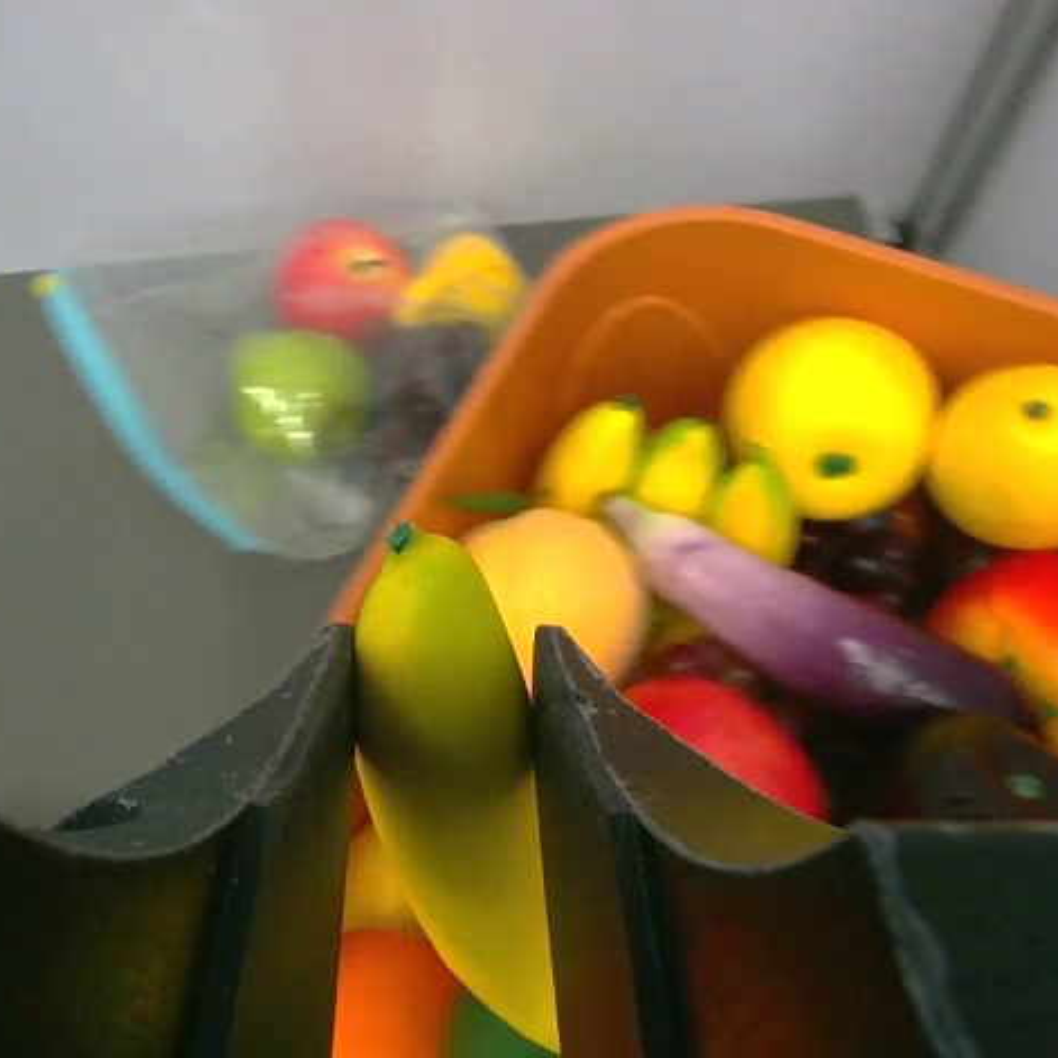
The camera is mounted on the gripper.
Q: How wide must the gripper open to fit around the yellow banana at pixel (683,457) (m)?
A: about 0.028 m
Q: Based on this photo, what's the distance between the yellow banana at pixel (683,457) and the orange ball at pixel (394,980) (m)?
A: about 0.198 m
